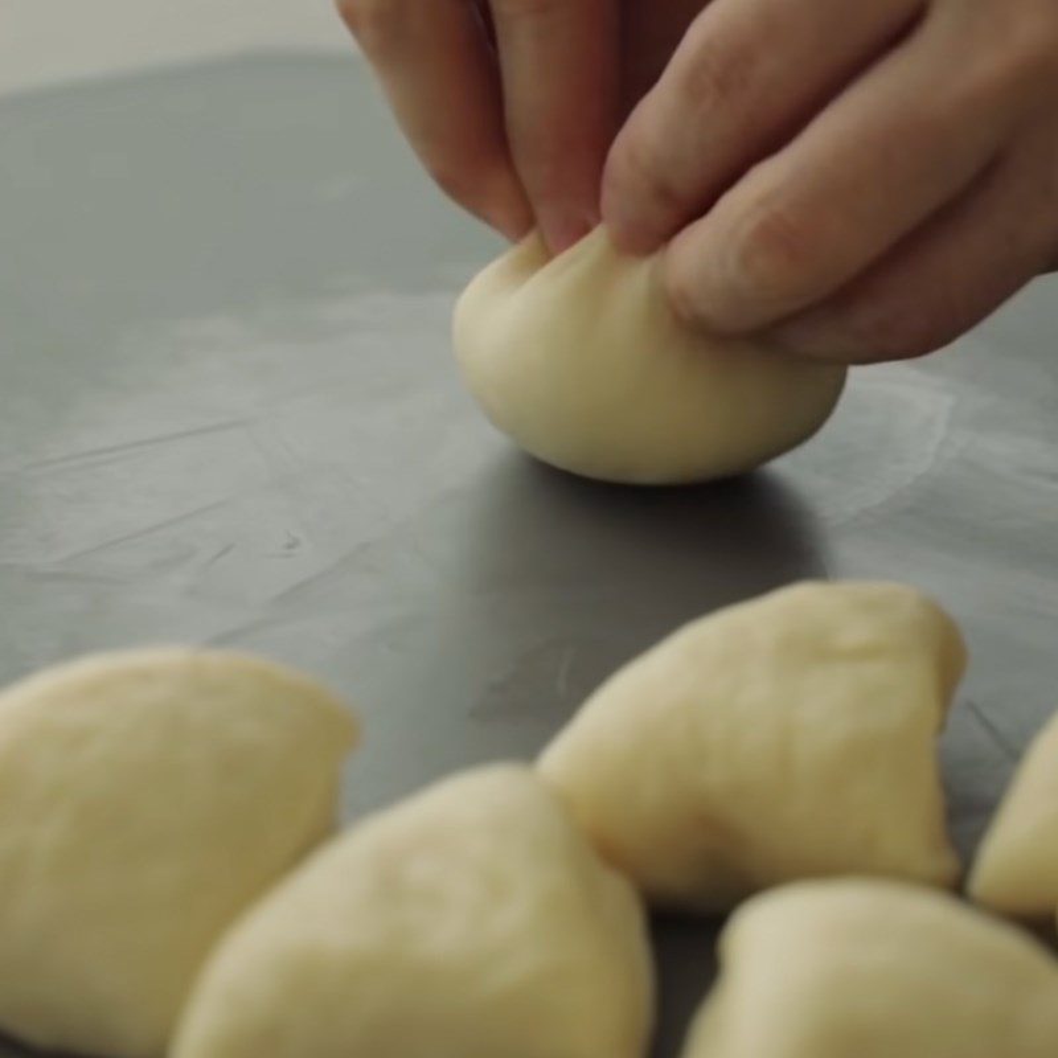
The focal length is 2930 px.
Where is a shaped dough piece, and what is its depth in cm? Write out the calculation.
Pixel: (770, 746)
Opposite edges: (575, 813), (952, 687)
Size in pixels = sqrt((952 - 575)^2 + (813 - 687)^2) = 397 px
Physical size: about 6.2 cm
Depth = focal length * physical size / size in pixels = 2930 * 6.2 / 397 = 45.8 cm
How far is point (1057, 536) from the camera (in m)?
0.56
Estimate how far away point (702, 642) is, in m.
0.47
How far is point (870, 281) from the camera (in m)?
0.55
